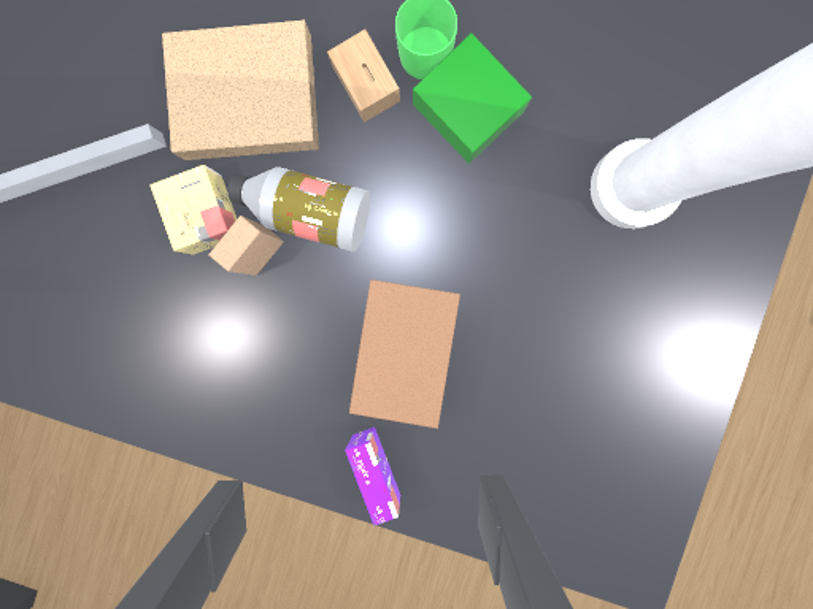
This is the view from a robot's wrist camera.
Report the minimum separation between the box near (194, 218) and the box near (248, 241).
around 14 mm
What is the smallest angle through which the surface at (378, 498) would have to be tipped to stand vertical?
around 90°
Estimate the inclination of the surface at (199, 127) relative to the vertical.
around 90°
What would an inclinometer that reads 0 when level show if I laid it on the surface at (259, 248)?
around 90°
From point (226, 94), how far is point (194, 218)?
around 134 mm
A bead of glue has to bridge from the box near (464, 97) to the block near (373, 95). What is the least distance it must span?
around 15 mm
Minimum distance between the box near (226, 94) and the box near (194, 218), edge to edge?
around 20 mm
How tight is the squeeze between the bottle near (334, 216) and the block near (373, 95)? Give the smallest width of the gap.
around 79 mm
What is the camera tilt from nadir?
around 2°
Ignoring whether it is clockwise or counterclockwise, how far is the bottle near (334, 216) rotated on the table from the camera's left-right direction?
around 15°
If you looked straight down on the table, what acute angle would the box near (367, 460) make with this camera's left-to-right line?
around 69°
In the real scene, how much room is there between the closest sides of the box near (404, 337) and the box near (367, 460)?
around 25 mm
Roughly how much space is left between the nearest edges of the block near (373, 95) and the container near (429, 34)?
around 19 mm
